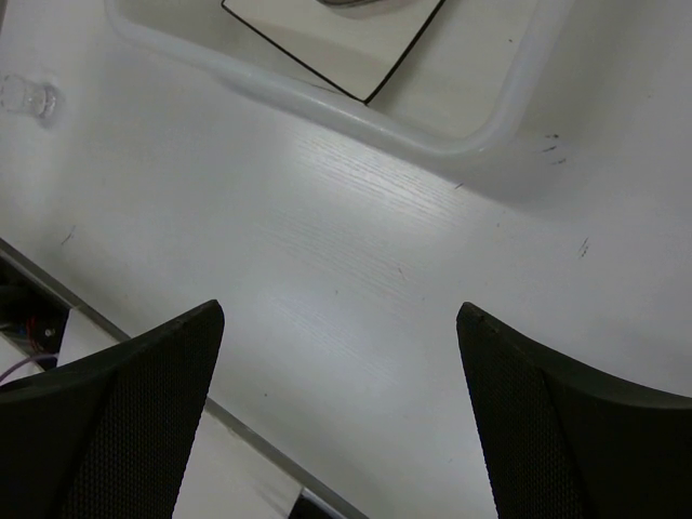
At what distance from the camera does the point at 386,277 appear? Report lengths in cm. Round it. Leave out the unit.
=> 42
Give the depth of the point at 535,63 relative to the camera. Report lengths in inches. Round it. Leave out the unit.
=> 10
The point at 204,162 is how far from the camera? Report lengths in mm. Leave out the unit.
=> 501
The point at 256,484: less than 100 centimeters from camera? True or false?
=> true
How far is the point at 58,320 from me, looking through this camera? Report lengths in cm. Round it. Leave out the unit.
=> 60
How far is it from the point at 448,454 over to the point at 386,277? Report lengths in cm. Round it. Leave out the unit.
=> 18
